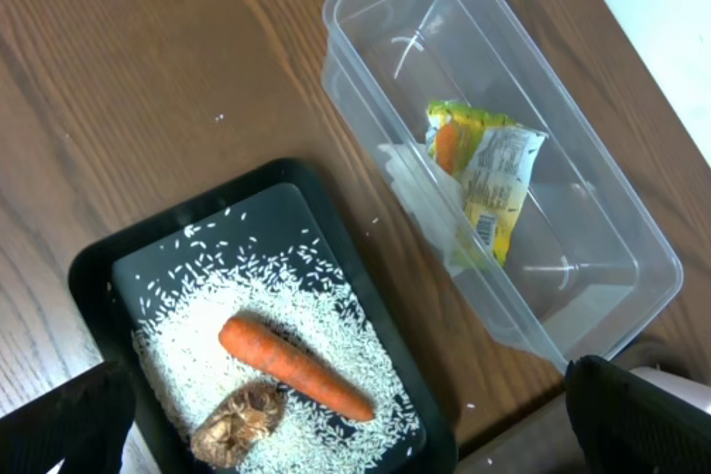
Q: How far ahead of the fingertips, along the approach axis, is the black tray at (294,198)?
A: About 28.1 cm along the axis.
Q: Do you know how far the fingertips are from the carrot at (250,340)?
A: 25.3 cm away.
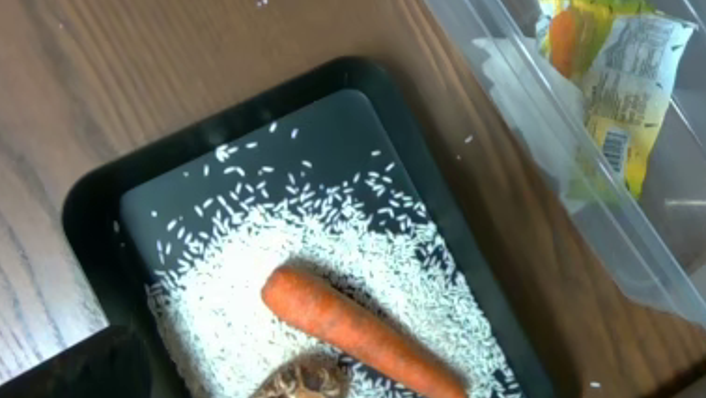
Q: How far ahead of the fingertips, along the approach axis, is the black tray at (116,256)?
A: About 20.2 cm along the axis.
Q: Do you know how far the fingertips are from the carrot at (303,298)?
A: 25.3 cm away.
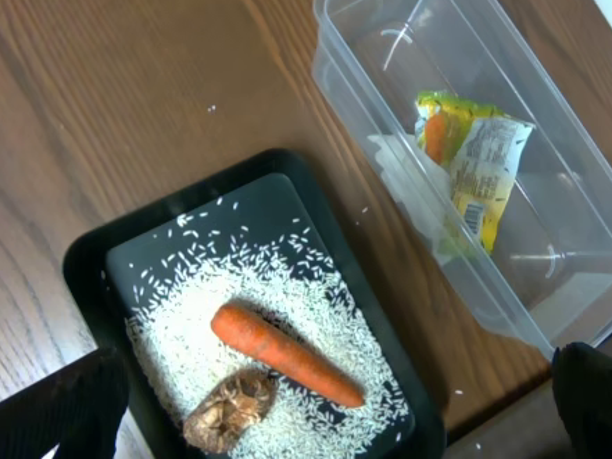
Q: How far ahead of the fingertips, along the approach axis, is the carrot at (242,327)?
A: About 18.9 cm along the axis.
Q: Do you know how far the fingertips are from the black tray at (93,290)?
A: 29.8 cm away.
